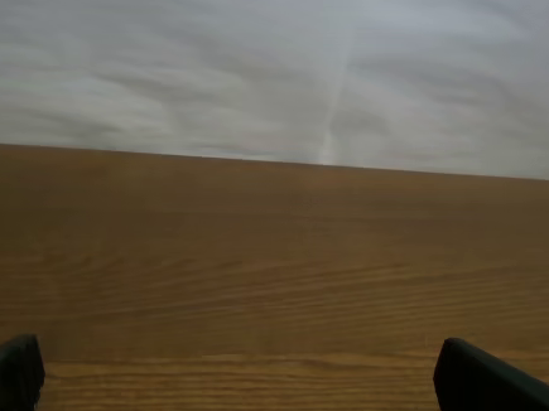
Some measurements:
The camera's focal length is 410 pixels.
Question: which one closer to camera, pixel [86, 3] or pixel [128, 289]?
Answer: pixel [128, 289]

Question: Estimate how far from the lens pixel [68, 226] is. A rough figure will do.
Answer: 41 cm

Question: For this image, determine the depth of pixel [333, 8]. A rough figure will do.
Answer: 56 cm

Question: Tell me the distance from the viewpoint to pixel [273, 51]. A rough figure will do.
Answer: 58 cm

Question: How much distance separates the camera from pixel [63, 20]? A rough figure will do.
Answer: 50 cm

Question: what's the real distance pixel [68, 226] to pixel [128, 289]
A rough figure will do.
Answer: 12 cm

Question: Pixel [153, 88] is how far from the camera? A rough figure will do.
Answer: 56 cm

